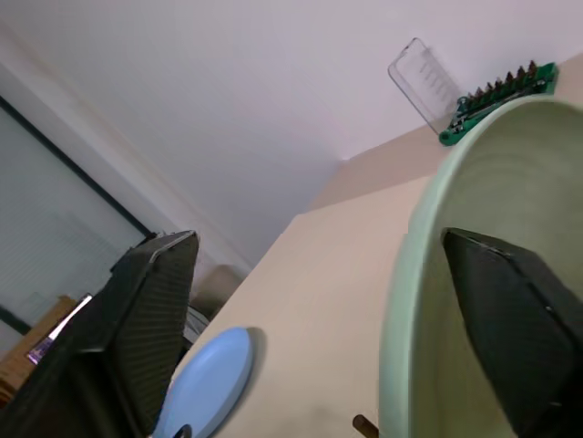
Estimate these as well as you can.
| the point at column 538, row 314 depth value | 6 centimeters |
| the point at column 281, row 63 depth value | 80 centimeters |
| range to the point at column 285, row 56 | 78 centimeters |
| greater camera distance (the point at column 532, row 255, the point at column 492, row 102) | the point at column 492, row 102 |
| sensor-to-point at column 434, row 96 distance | 63 centimeters |
